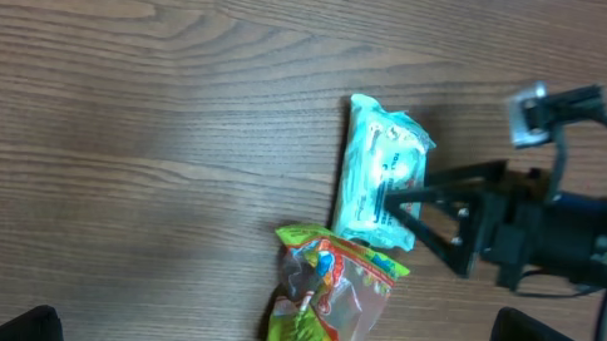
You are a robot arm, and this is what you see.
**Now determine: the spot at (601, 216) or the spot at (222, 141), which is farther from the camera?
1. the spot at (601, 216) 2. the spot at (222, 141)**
2. the spot at (222, 141)

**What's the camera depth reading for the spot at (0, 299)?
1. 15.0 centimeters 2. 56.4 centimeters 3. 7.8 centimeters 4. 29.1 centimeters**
4. 29.1 centimeters

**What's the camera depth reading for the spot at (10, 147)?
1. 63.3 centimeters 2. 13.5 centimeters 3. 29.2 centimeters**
3. 29.2 centimeters

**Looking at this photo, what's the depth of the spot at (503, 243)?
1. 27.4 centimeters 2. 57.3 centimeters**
1. 27.4 centimeters

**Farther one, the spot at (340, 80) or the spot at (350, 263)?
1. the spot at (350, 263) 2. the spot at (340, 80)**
2. the spot at (340, 80)

